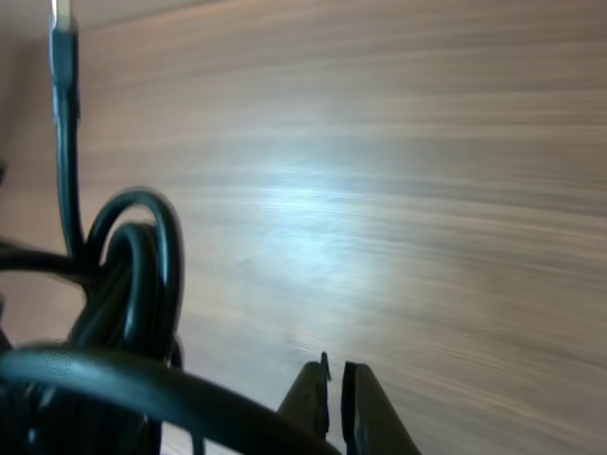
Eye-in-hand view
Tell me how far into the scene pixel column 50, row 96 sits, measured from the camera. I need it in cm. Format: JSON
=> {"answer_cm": 74.1}
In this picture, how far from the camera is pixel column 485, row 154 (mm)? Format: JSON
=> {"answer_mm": 326}
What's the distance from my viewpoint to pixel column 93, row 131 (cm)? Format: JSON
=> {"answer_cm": 64.7}
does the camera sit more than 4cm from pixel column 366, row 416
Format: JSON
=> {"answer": true}
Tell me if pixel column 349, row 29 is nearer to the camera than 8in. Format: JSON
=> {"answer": false}
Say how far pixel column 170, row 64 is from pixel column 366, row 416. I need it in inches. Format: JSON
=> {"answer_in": 23.3}
